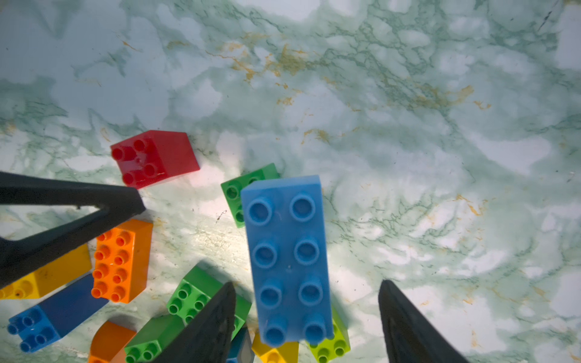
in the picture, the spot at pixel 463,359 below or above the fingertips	below
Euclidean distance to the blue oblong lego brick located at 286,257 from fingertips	2.7 centimeters
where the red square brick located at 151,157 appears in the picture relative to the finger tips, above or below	above
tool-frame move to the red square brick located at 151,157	10.4 centimeters left, 3.8 centimeters up and 6.5 centimeters forward
